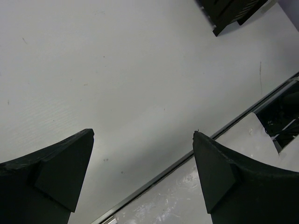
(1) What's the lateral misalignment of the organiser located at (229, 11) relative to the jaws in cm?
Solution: 19.1 cm right
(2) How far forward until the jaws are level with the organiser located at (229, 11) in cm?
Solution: roughly 37.9 cm
